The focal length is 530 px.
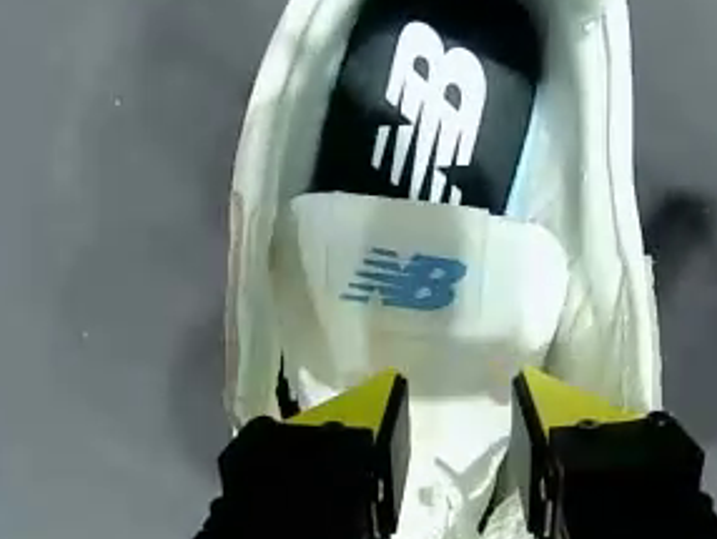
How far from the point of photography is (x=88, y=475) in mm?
226

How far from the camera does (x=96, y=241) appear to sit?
0.203 metres

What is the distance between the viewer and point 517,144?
13.5cm

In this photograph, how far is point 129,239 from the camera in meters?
0.202

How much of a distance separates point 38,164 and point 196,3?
98 mm

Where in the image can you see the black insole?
(432, 94)

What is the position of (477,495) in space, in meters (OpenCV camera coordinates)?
(0.027, 0.058, 0.124)

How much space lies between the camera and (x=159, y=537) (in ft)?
0.754

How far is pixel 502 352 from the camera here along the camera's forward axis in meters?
0.117

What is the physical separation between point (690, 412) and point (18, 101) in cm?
33.1

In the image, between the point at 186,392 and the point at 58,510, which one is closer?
the point at 186,392

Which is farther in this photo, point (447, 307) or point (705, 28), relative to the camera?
point (705, 28)

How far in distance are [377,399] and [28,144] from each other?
0.195m

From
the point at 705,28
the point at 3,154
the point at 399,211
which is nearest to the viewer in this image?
the point at 399,211

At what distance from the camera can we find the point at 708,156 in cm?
18.0

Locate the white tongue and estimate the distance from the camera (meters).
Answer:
[412, 284], 0.114 meters

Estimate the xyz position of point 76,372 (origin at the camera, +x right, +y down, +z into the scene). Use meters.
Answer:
(-0.129, 0.050, 0.215)

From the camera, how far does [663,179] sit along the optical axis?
18.4 cm

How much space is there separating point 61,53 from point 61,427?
168 millimetres
